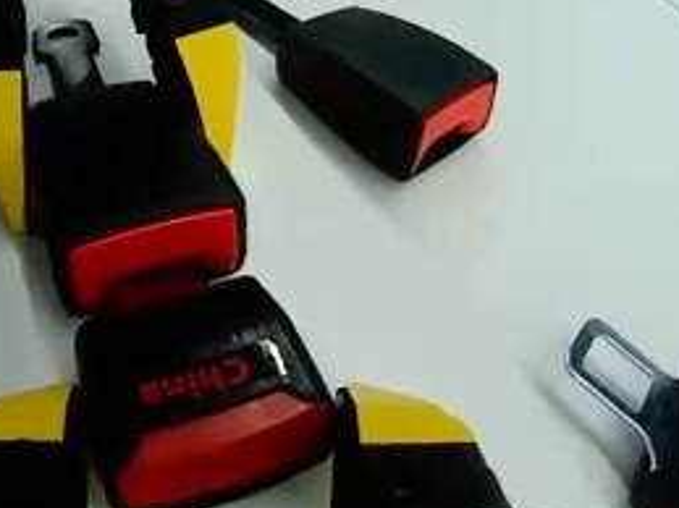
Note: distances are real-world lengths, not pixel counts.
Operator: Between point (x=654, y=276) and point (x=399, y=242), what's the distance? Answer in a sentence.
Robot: They're about 10.0 centimetres apart.
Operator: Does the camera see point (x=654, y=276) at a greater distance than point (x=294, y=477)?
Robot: Yes.
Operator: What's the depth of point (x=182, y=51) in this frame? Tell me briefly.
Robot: Around 15.4 centimetres.
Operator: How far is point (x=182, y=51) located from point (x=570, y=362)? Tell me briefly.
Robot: Somewhere around 14.5 centimetres.
